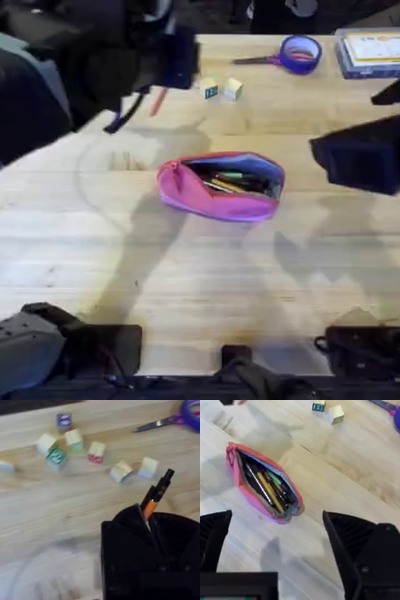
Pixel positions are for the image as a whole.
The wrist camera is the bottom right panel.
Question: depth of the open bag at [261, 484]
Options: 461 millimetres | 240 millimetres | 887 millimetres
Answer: 461 millimetres

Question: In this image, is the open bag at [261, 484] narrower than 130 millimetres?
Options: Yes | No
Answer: Yes

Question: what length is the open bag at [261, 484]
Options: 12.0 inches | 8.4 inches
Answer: 8.4 inches

